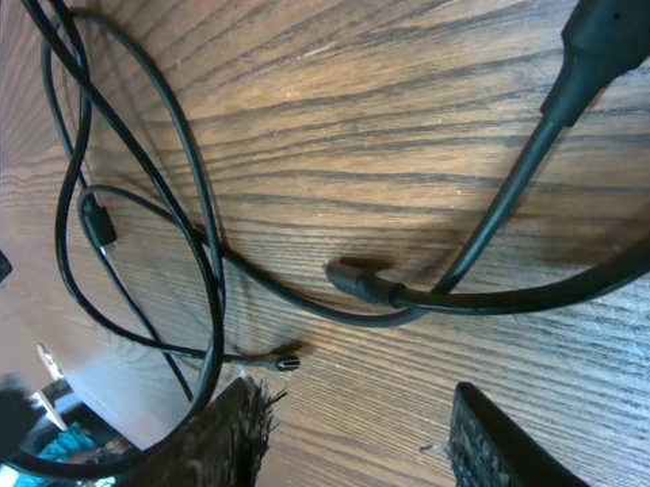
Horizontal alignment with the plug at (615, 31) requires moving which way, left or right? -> right
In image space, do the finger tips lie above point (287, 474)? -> yes
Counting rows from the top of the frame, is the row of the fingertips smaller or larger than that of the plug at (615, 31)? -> larger
